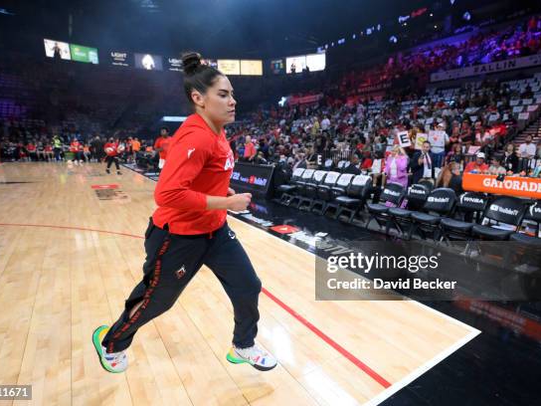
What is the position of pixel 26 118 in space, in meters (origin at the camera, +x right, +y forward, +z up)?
(-16.00, 21.44, 5.50)

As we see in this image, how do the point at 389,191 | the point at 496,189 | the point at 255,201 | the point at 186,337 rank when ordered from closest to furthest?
the point at 186,337 < the point at 496,189 < the point at 389,191 < the point at 255,201

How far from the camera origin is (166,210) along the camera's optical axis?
1608mm

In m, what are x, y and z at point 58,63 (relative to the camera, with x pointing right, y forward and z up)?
(-15.19, 23.49, 9.99)

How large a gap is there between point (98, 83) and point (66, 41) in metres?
3.84

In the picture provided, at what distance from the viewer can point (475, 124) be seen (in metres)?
11.2

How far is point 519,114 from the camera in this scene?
38.2 feet

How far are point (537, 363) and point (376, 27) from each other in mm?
28024

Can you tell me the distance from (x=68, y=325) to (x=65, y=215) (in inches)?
174

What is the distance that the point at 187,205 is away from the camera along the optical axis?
1.39m

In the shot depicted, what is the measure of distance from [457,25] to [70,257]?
2559 cm

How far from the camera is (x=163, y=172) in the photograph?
143 centimetres

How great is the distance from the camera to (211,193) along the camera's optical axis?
1.61 m

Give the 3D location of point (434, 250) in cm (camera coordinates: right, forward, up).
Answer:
(211, 440, -61)

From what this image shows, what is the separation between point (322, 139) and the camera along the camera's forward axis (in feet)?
44.0

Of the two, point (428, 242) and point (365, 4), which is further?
point (365, 4)

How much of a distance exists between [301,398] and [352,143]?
452 inches

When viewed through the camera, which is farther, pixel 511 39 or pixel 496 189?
pixel 511 39

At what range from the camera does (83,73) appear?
24615 mm

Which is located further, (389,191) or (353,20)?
(353,20)

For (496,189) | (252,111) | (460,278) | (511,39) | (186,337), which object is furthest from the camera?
(252,111)

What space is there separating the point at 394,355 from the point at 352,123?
51.5 feet

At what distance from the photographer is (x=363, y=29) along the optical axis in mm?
25334
